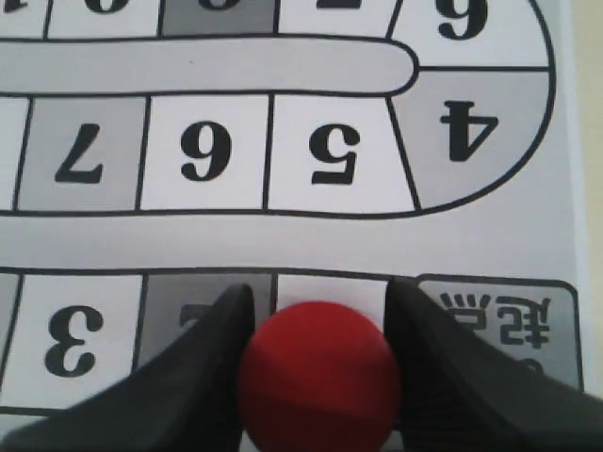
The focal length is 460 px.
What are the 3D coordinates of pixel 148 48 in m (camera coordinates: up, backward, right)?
(0.062, -0.183, -0.060)

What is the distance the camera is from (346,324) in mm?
98

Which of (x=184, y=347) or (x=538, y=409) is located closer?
(x=538, y=409)

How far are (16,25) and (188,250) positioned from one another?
11.8 cm

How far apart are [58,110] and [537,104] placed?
178 mm

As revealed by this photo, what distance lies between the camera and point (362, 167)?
0.17 meters

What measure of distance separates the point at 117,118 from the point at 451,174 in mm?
126

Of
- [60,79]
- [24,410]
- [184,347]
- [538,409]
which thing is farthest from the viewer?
[60,79]

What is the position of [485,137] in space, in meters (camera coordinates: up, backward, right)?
(0.025, -0.166, 0.066)

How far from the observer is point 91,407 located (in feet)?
0.21

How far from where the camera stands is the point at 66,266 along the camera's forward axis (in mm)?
168

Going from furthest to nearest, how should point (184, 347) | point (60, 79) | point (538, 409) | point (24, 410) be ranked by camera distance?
point (60, 79)
point (24, 410)
point (184, 347)
point (538, 409)

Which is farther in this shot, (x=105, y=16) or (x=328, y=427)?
(x=105, y=16)

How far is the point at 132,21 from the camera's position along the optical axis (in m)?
0.19

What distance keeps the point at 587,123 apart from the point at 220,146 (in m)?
0.13

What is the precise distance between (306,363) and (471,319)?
82 millimetres

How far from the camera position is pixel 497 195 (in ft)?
0.53

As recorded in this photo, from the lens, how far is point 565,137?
6.47 inches

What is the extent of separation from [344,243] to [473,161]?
0.05 m

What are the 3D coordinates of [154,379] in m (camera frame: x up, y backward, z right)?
(-0.026, -0.072, -0.022)

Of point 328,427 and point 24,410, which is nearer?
point 328,427

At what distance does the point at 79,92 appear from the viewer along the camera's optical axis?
18.1 cm

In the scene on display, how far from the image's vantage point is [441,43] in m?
0.17
